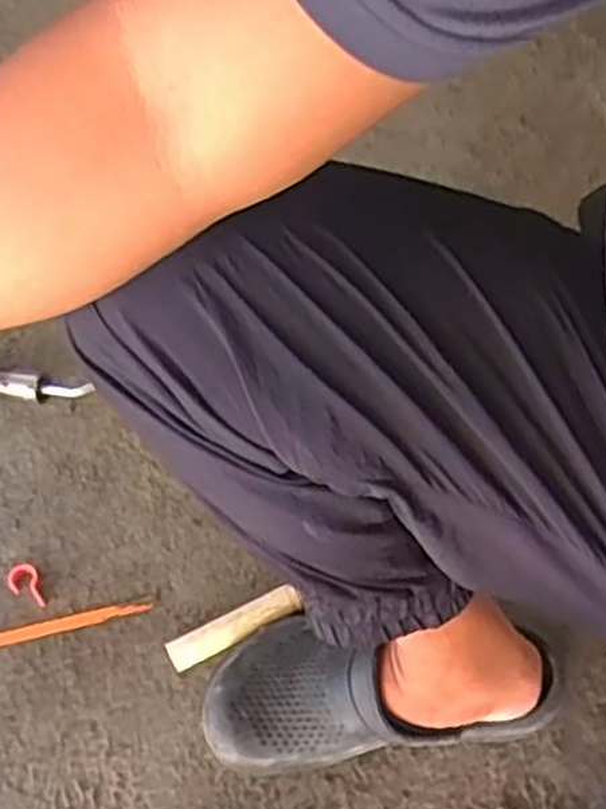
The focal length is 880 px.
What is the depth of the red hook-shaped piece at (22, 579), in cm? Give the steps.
Opposite edges: (13, 565), (44, 608)
Physical size ≈ 4.8 cm
Size in pixels = sqrt((44 - 13)^2 + (608 - 565)^2) = 53 px
Distance = focal length * physical size / size in pixels = 880 * 4.8 / 53 = 79.7 cm
